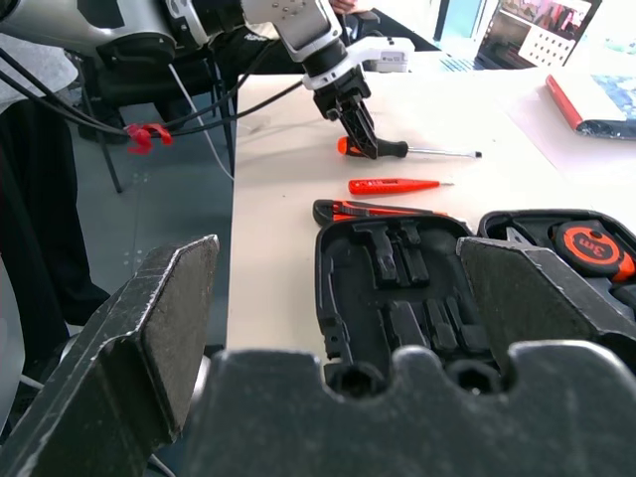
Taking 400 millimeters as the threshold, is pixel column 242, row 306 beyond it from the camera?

no

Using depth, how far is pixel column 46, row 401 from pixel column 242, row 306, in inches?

10.1 inches

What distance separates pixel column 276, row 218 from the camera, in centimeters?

38.0 centimeters

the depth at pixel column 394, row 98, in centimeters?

54.1 centimeters

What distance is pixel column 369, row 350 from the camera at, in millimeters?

270 millimeters

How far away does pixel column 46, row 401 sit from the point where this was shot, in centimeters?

5.4 centimeters

